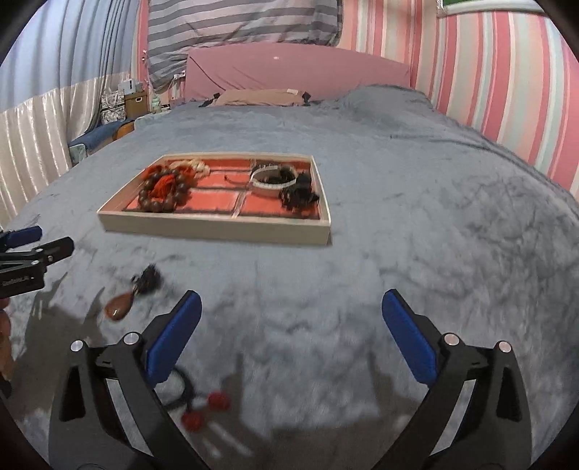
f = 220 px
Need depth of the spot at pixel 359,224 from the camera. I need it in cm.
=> Roughly 30.6cm.
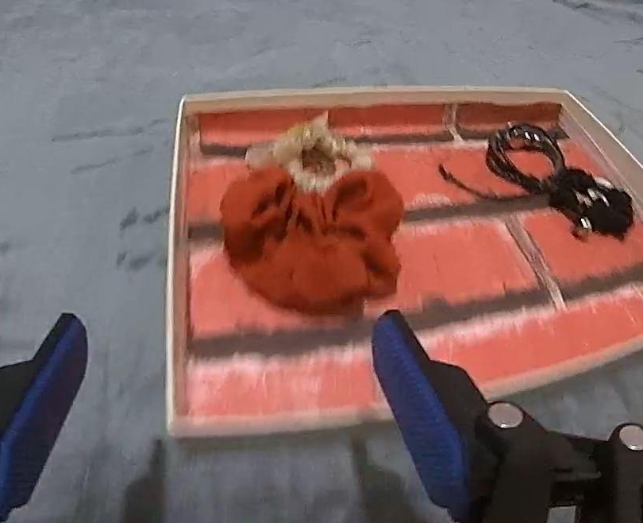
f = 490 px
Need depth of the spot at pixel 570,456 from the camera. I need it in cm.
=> Roughly 7.8cm.
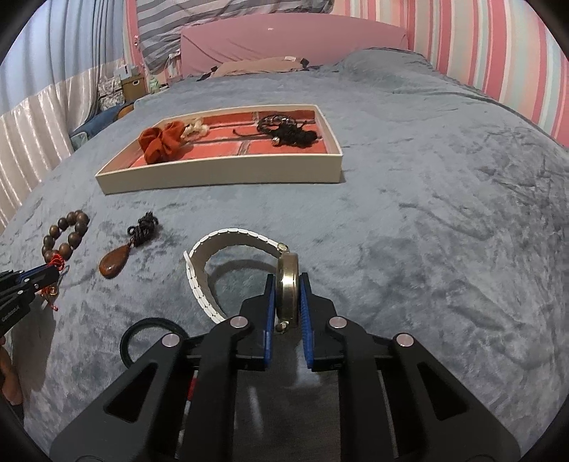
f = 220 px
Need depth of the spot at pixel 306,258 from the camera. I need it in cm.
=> Roughly 16.6cm.
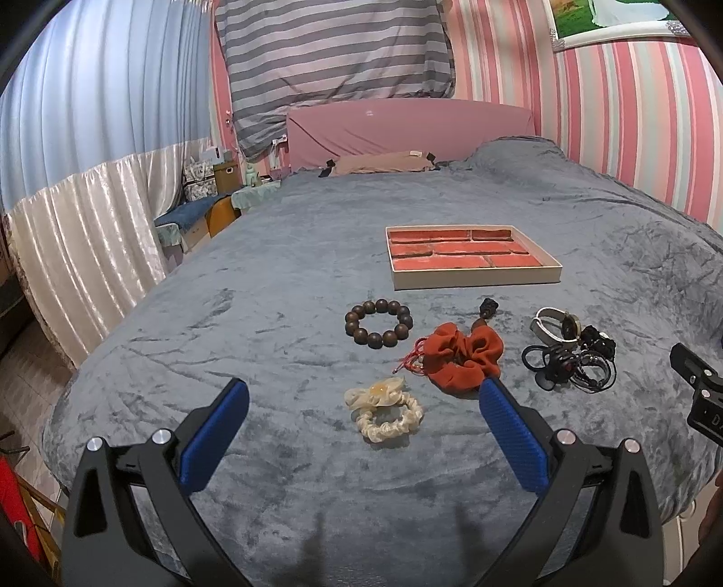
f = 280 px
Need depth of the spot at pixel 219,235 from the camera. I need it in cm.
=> Roughly 90.4cm.
